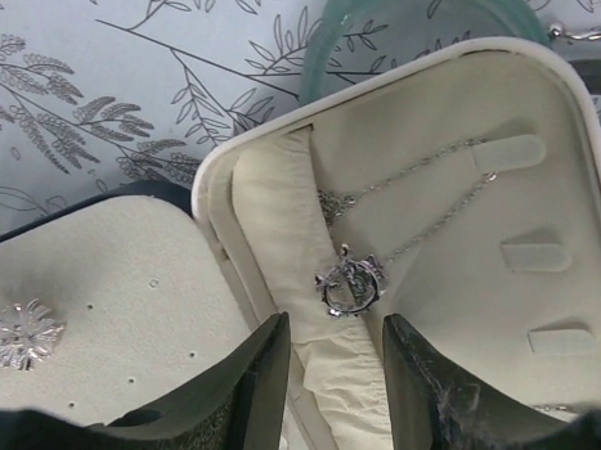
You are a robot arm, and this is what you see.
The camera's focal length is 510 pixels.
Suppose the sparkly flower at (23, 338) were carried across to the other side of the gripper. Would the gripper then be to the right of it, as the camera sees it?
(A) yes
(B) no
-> (B) no
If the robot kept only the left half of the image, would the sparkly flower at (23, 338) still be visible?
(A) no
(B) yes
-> (B) yes
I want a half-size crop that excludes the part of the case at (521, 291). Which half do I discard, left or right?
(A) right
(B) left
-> (A) right
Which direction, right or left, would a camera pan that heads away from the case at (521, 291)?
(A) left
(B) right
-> (A) left
